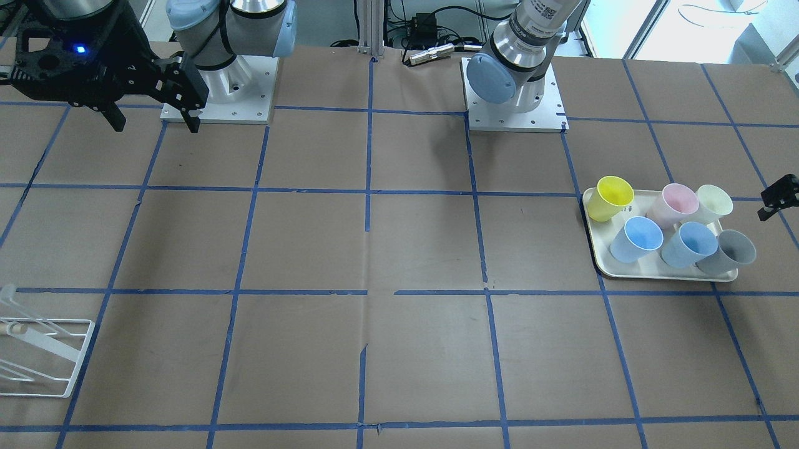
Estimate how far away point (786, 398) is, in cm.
79.2
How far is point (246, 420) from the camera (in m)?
0.731
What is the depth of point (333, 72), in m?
1.157
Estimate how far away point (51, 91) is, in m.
0.363
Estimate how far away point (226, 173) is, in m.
0.983
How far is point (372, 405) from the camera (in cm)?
74.9
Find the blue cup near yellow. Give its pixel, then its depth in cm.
(625, 247), 86.1 cm
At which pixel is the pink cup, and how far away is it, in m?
(676, 201), 0.938 m
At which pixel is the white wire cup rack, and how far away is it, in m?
(70, 336), 0.779 m
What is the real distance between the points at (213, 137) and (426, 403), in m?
0.764
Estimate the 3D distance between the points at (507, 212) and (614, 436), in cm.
46.6
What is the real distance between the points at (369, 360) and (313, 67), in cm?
78.5
